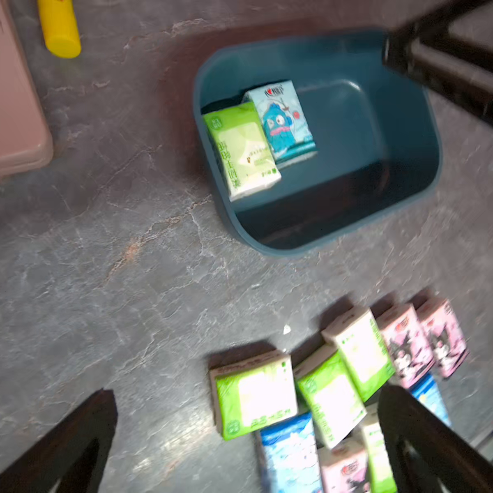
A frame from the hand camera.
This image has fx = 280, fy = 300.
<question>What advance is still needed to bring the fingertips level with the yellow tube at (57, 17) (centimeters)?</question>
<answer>20.8</answer>
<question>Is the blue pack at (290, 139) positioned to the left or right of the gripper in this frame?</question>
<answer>right</answer>
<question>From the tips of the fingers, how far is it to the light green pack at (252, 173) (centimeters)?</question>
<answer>19.2</answer>
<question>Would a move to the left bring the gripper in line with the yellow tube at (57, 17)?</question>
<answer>Yes</answer>
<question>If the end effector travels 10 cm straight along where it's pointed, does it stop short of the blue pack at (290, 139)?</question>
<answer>Yes</answer>
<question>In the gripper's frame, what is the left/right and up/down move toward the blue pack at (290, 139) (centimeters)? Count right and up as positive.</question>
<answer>4.1, 5.2</answer>
